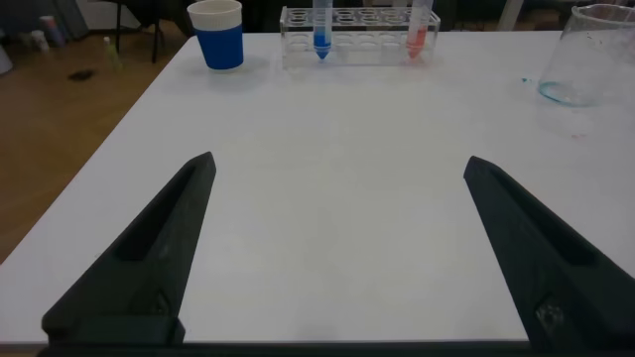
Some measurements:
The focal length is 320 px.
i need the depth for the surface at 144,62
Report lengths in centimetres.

228.6

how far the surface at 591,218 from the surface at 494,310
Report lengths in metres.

0.147

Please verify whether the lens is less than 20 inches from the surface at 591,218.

Yes.

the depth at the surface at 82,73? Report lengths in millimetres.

2172

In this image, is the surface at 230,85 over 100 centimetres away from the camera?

No.

